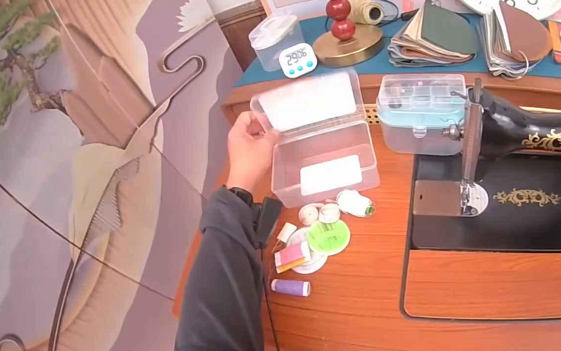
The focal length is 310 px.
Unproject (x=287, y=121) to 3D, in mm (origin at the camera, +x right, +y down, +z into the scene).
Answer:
(9, -93, 522)

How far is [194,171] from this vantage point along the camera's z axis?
3.635 ft

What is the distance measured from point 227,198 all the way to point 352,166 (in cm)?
22.8

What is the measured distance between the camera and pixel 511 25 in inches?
15.01

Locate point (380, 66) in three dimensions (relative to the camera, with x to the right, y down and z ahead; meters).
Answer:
(0.173, -0.206, 0.518)

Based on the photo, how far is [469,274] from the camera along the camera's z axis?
0.33 m

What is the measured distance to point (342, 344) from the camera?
1.125 feet

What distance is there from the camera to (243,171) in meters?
0.45

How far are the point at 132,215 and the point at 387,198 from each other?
799 mm

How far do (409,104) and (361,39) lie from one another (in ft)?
0.76

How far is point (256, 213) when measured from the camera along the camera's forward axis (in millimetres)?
425

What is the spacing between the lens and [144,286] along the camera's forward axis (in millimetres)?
900

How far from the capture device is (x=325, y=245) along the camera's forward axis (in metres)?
0.43

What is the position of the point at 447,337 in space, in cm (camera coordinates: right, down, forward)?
(19.1, 19.8, 28.9)

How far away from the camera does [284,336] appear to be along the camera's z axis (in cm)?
38.4

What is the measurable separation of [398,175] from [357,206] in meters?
0.09
